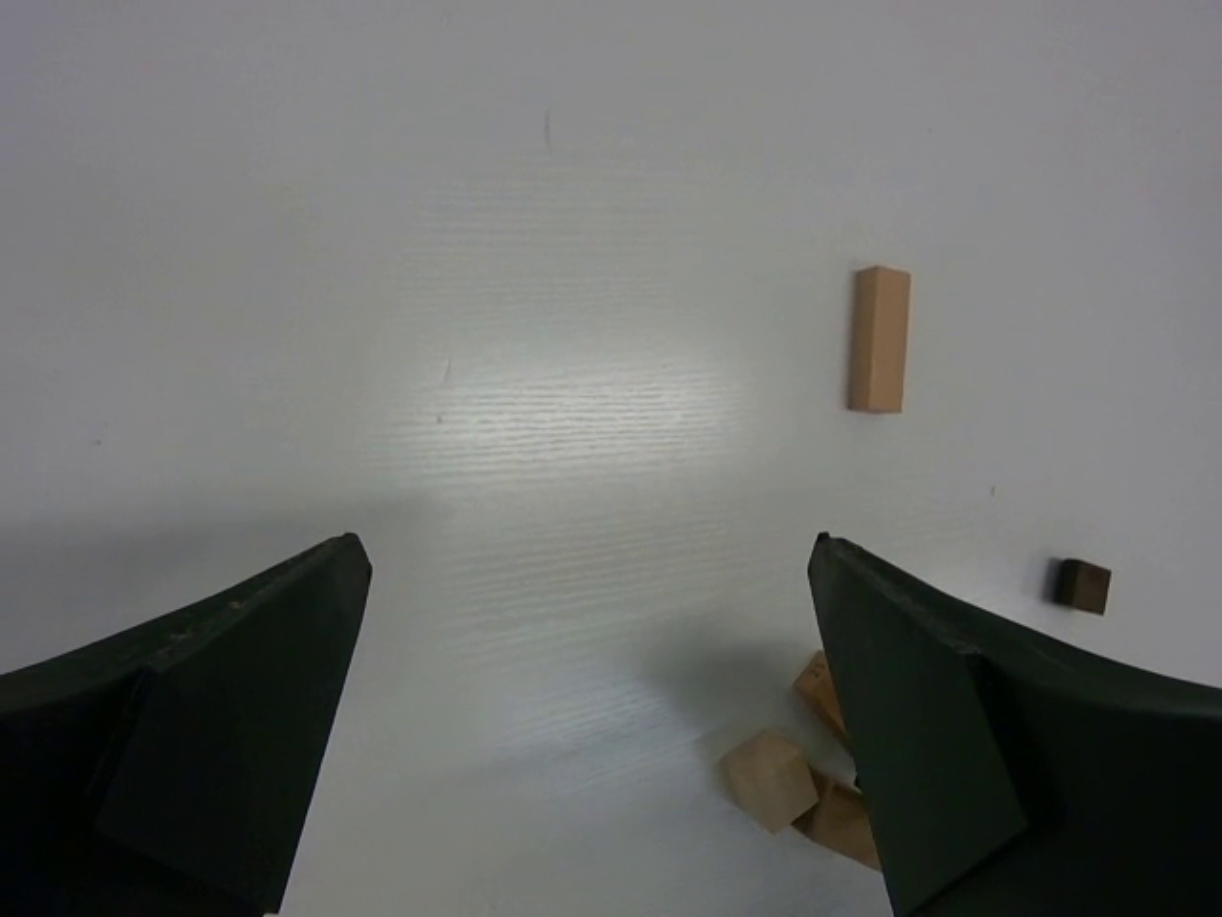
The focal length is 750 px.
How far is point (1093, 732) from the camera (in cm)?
6.1
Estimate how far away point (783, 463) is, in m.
0.378
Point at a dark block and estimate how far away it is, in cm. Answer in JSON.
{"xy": [1083, 583], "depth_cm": 45.7}
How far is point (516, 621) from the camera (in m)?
0.320
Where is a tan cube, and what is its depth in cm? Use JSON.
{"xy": [770, 778], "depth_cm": 34.5}
